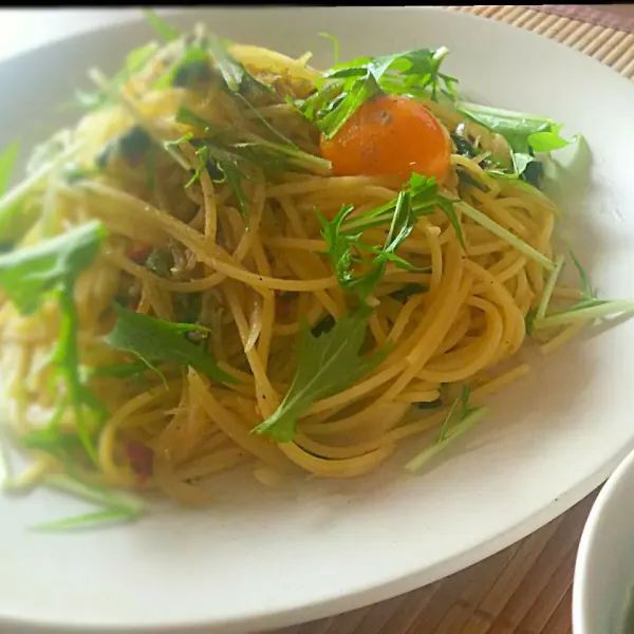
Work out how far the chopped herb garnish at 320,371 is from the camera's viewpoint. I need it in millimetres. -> 298 millimetres from the camera.
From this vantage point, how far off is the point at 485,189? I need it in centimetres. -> 33.9 centimetres.
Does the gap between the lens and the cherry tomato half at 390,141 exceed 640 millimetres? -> No.
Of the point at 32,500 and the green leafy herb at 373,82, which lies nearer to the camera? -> The point at 32,500 is closest.
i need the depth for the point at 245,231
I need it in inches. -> The camera is 11.4 inches from the point at 245,231.
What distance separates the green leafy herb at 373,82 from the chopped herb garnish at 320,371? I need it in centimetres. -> About 6.3 centimetres.
